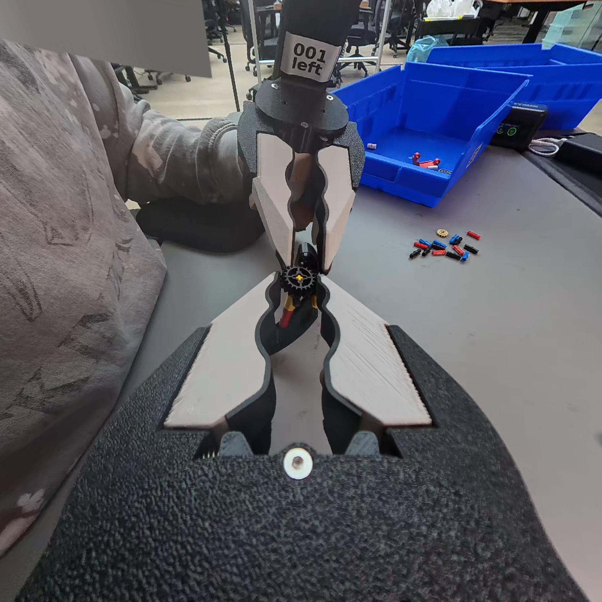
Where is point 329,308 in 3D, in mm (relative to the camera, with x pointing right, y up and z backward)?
(12, -3, -103)

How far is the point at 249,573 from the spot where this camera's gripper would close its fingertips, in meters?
0.127

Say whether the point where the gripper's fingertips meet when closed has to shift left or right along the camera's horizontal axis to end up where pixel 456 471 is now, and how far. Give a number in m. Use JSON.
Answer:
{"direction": "right", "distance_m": 0.033}

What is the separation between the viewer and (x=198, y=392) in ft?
0.231

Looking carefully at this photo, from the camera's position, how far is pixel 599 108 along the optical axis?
2556 millimetres

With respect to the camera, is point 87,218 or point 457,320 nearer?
point 87,218

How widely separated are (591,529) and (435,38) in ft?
9.048

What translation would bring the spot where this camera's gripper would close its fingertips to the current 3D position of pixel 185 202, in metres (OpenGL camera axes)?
(-0.159, 0.122, -0.196)

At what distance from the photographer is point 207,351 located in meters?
0.083

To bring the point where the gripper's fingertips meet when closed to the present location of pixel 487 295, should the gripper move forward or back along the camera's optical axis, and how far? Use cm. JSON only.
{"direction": "forward", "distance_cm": 10.8}

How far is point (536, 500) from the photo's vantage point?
159 mm

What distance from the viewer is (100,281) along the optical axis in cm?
19.3

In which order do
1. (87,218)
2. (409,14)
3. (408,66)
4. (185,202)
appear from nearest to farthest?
(87,218) < (185,202) < (408,66) < (409,14)

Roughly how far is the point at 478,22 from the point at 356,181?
2.650 meters

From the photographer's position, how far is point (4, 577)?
142 mm

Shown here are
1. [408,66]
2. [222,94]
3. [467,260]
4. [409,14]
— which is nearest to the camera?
[467,260]

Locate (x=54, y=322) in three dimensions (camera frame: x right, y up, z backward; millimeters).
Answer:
(-155, -14, -159)

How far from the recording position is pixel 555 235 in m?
0.316

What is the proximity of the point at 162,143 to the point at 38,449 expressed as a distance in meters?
0.320

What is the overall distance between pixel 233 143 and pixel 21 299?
9.49 inches

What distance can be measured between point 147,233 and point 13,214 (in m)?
0.200

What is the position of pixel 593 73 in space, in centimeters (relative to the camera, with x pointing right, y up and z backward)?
(51.4, 40.1, -44.4)

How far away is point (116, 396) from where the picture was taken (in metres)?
0.198

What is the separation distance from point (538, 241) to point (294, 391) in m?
0.346

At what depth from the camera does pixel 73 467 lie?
175mm

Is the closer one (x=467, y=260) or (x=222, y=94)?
(x=467, y=260)

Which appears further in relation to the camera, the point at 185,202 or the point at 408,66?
the point at 408,66
